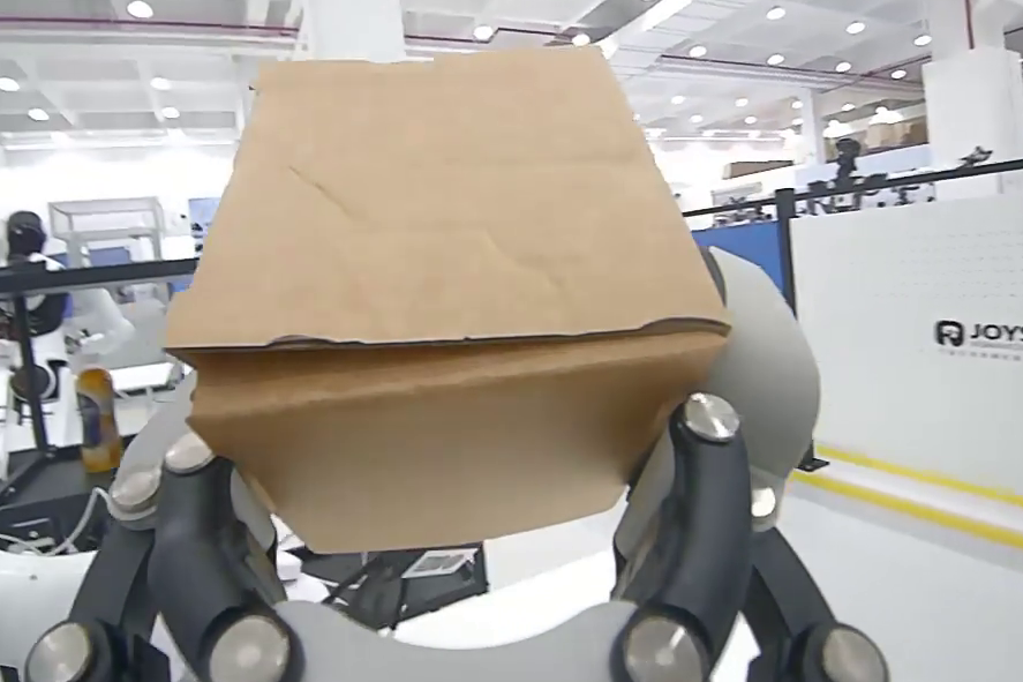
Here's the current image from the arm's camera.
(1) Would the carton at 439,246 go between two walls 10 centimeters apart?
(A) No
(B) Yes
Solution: (B) Yes
